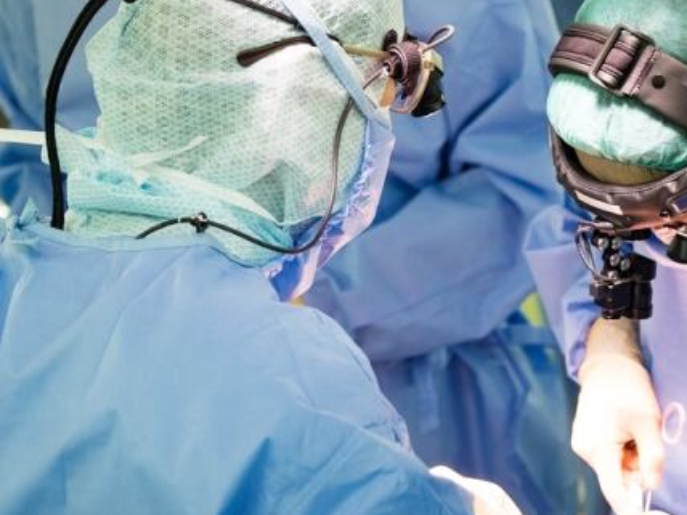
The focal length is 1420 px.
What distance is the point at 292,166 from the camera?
1.29 metres

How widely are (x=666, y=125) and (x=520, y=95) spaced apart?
62 cm

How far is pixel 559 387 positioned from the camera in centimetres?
211

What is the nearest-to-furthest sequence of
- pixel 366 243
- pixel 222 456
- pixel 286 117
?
pixel 222 456
pixel 286 117
pixel 366 243

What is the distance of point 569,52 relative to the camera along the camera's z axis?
134 cm

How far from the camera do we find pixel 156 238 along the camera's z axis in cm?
121

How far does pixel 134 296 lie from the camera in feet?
3.80

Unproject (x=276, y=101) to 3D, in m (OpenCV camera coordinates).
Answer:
(-0.06, -0.14, 1.26)

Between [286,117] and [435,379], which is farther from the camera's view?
[435,379]

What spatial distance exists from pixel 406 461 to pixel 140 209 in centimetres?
34

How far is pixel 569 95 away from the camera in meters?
1.34

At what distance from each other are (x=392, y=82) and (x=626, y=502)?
0.56 m

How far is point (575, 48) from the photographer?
4.38ft

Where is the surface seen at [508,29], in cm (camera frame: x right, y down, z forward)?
(22, -31, 189)

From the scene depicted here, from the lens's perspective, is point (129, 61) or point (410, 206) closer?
point (129, 61)

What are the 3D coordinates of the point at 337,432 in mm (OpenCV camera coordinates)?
(-4, 134, 1093)

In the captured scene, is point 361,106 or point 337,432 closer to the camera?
point 337,432

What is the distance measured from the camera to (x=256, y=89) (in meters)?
1.25

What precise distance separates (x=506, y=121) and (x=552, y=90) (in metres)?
0.55

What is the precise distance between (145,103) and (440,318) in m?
0.77

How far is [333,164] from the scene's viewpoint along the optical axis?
132 centimetres

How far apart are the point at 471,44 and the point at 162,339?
2.87 feet

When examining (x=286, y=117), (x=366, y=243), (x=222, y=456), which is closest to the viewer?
(x=222, y=456)
